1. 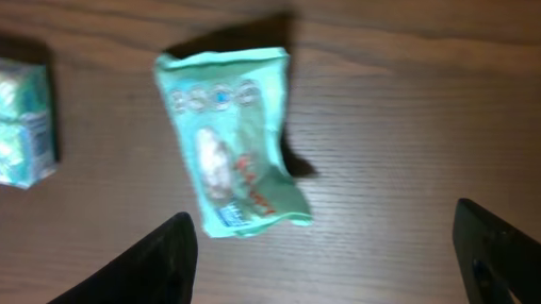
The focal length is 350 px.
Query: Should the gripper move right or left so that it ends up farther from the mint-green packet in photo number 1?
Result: right
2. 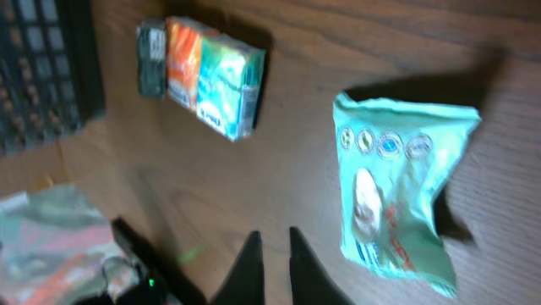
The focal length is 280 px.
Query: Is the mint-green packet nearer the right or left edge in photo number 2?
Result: right
